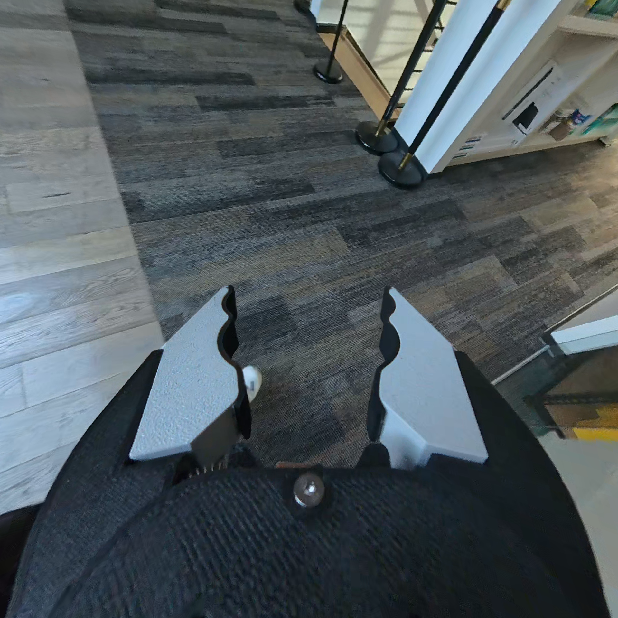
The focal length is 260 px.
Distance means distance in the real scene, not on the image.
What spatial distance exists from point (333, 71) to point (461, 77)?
4.080 feet

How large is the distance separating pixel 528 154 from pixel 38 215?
141.52 inches

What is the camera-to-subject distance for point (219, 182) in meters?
1.432

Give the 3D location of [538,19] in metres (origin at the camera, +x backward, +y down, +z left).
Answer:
(-1.136, -1.268, -1.007)

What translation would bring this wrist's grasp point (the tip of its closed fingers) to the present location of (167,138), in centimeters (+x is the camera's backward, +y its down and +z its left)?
(-131.1, -94.6, 79.7)

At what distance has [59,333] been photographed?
97.4cm

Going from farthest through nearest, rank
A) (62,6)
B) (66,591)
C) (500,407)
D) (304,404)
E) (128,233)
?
(62,6), (128,233), (304,404), (500,407), (66,591)

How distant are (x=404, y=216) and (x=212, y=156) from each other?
4.020 ft

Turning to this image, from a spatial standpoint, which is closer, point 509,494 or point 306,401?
point 509,494

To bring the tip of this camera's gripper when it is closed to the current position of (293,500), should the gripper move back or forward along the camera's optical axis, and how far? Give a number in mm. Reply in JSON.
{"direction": "back", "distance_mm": 104}

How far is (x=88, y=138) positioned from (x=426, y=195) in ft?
6.621

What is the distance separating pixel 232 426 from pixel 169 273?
1.269 metres

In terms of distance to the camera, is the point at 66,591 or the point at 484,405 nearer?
the point at 66,591

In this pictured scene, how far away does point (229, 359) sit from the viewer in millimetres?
87

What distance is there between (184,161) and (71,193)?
54.9 centimetres

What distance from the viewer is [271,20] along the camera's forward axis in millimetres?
2230

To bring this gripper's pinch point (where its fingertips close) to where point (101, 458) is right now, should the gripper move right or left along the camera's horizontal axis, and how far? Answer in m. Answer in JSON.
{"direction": "left", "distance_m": 0.046}

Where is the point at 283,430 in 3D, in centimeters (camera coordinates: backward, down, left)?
(-103.7, 48.5, 10.4)

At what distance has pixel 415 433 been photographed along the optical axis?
0.208 ft

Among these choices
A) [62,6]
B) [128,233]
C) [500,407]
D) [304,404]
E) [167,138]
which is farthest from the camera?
[62,6]

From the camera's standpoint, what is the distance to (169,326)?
3.546ft

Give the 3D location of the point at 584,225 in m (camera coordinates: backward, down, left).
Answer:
(-2.154, -0.694, -2.290)

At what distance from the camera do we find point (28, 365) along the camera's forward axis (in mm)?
915

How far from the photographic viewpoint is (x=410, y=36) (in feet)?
8.958

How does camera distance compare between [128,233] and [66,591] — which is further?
[128,233]

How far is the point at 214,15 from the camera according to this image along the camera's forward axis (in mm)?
2046

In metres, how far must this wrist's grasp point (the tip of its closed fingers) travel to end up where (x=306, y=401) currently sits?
1.032
